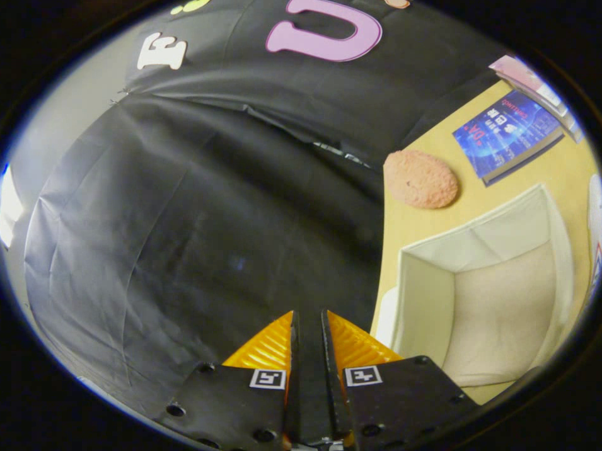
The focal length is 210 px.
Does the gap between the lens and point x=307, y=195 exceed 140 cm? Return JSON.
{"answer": false}
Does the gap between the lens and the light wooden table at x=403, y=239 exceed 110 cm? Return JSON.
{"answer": false}
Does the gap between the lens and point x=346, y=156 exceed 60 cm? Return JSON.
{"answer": true}
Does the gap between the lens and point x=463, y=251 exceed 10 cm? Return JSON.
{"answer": true}
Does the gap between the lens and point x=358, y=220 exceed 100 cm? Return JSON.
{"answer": false}
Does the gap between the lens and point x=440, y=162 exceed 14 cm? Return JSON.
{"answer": true}
